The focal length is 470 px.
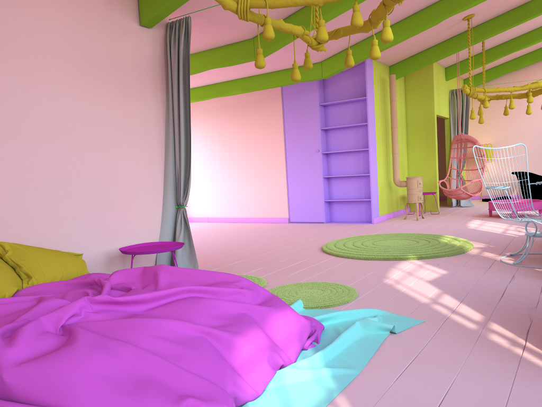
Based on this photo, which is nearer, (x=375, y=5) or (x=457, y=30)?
(x=375, y=5)

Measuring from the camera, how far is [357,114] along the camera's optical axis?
8978 millimetres

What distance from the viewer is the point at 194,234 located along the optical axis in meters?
8.84

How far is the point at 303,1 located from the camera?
3.75 meters

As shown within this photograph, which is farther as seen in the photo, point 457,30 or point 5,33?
point 457,30

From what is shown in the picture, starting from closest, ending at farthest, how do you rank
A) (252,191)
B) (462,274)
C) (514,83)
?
(462,274), (252,191), (514,83)

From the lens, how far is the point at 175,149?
5.08 m

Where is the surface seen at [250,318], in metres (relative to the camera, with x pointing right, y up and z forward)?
(-0.12, -0.60, 2.60)

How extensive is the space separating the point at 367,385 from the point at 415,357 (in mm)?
451

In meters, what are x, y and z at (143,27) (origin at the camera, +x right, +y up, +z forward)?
(-1.33, 1.89, 4.89)

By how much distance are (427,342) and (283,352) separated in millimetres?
922

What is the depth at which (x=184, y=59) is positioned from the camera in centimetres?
505

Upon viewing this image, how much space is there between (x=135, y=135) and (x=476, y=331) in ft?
11.8

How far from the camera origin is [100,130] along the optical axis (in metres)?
4.44

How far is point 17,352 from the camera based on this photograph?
190 cm

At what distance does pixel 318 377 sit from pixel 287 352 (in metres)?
0.24

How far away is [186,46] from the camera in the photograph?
16.5 ft

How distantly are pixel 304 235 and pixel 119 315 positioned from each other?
5600 millimetres

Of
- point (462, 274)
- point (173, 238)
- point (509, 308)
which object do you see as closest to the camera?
point (509, 308)

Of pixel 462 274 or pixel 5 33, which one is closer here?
pixel 5 33

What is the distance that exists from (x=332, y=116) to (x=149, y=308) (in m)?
7.36

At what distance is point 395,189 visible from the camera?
9.82 meters

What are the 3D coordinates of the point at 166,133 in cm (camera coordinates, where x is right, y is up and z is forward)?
(-113, 82, 512)
